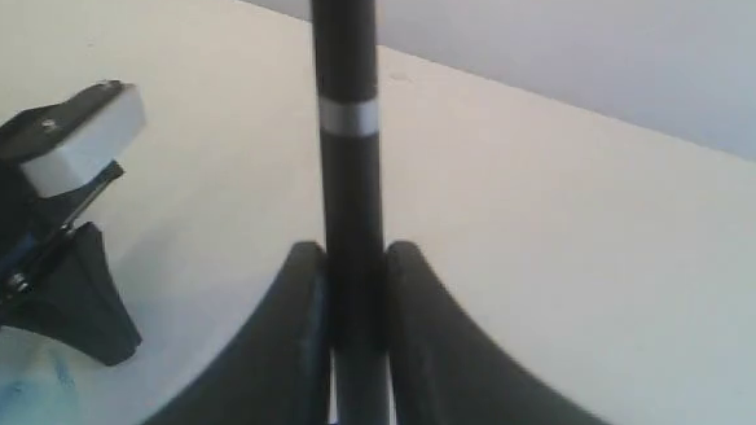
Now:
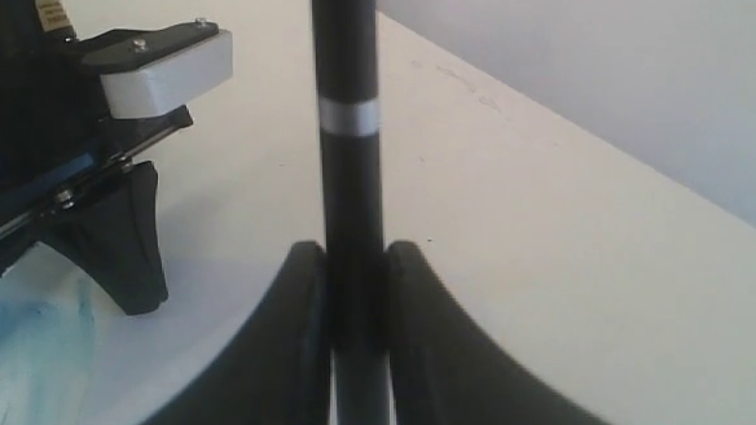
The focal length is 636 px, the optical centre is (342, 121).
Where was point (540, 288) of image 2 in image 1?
[479, 240]
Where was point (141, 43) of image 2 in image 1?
[50, 123]
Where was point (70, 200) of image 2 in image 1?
[23, 281]
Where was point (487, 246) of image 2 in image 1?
[425, 215]
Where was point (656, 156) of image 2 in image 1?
[562, 90]
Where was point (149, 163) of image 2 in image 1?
[90, 224]
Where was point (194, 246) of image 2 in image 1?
[155, 288]
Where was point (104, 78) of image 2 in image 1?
[22, 166]
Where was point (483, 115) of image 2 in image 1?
[399, 93]
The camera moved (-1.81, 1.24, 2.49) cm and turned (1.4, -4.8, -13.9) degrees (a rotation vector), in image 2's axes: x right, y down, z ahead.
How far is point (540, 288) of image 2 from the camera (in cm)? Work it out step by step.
Same point in image 1: (479, 240)
Lens distortion: small
With the camera's turn undone = (479, 240) rotated by (-1.4, 4.8, 13.9) degrees = (501, 295)
Parallax in x = 501 − 540 = -39 px
Pixels from centre = 501 − 342 = 159 px
Depth = (focal length × move right − pixels from centre × move ahead) / parallax = (636 × (-1.81) − 159 × 2.49) / (-39) = (-1151.16 − 395.91) / (-39) = -1547.07 / (-39) = 39.7 cm
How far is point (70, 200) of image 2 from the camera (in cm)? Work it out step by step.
Same point in image 1: (23, 281)
Lens distortion: small
With the camera's turn undone = (23, 281) rotated by (-1.4, 4.8, 13.9) degrees = (56, 218)
Parallax in y = 218 − 200 = 18 px
Pixels from centre = 218 − 121 = 97 px
Depth = (focal length × move down − pixels from centre × move ahead) / parallax = (636 × 1.24 − 97 × 2.49) / 18 = (788.64 − 241.53) / 18 = 547.11 / 18 = 30.4 cm
